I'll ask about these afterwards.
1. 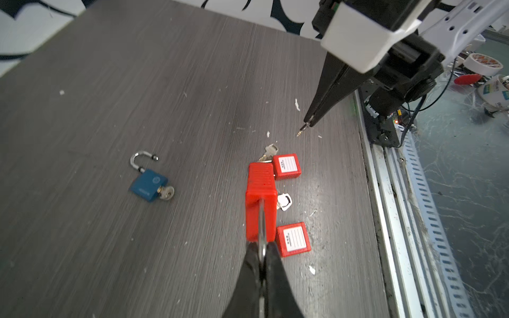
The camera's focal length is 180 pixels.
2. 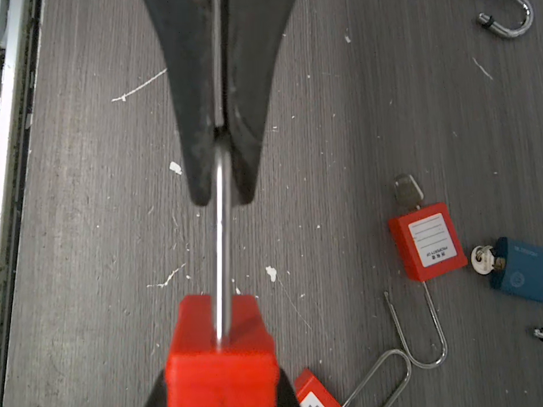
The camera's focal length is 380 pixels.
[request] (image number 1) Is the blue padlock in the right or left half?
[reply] left
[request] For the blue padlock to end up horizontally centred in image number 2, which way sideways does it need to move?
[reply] left
